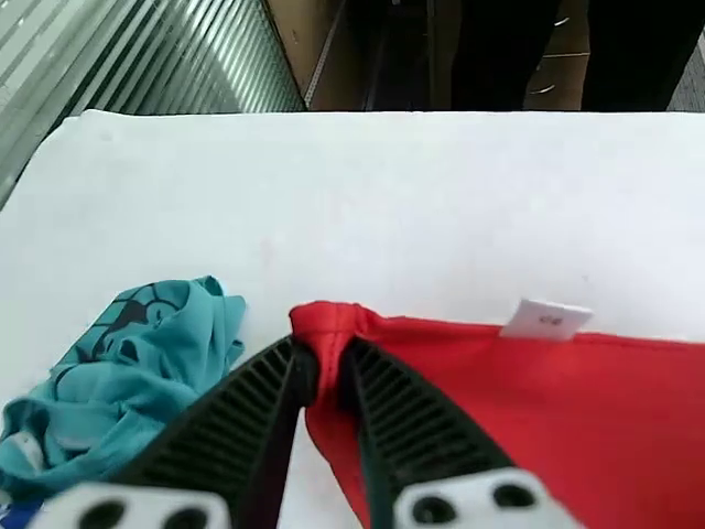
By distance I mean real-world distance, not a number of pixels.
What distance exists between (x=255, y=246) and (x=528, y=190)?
23.6 centimetres

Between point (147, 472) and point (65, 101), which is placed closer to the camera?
point (147, 472)

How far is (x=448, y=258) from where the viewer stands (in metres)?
0.395

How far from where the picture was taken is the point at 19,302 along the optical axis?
17.30 inches

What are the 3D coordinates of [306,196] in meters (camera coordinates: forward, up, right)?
(0.452, 0.061, -0.041)

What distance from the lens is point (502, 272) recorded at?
0.381 meters

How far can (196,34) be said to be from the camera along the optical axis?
87.6 centimetres

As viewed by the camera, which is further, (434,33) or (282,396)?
(434,33)

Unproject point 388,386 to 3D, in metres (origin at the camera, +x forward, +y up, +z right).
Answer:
(0.106, -0.026, 0.008)

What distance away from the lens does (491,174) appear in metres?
0.432

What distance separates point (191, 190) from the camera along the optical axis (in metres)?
0.480

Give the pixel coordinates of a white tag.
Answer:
(549, 320)

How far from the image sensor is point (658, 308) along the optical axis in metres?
0.348

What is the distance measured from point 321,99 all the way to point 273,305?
1014 millimetres

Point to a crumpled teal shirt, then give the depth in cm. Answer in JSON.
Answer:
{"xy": [122, 364], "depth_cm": 31.9}

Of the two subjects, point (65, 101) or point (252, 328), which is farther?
point (65, 101)

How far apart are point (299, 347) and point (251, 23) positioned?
1.072 meters

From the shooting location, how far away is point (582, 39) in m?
1.118

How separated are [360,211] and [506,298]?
0.471 feet
